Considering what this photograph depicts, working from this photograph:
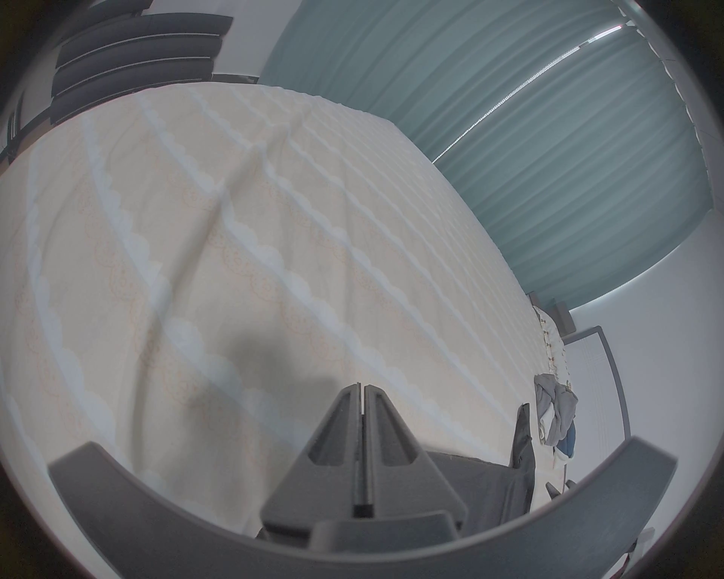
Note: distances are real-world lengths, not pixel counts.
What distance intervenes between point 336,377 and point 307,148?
28.3 centimetres

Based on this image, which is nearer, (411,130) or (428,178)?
(428,178)

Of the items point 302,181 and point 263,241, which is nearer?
point 263,241

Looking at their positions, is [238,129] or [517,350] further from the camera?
[517,350]

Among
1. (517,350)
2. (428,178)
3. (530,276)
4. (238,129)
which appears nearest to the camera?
(238,129)

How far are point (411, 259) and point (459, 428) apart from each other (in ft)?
0.71

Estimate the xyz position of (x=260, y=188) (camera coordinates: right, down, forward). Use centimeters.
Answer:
(-9.2, -9.3, 15.6)

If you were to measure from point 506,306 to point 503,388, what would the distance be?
32.0cm

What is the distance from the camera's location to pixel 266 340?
0.11m

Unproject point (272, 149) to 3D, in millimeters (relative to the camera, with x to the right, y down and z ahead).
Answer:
(-104, -164, 188)

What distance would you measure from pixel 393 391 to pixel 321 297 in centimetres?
9.7

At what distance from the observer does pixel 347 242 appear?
7.66 inches

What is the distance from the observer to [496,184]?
3.149 feet

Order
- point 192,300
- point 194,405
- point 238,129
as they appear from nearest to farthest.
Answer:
1. point 194,405
2. point 192,300
3. point 238,129

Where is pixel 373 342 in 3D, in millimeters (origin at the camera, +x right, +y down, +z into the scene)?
(11, 44, 161)

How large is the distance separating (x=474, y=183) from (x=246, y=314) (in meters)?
1.38

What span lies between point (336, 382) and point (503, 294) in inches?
25.36

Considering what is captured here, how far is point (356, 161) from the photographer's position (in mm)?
301

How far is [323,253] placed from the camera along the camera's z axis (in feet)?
0.56

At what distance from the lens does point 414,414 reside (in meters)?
0.15

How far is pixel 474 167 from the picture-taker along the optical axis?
0.96m

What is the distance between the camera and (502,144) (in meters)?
0.80

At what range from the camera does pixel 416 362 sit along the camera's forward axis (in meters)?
0.18
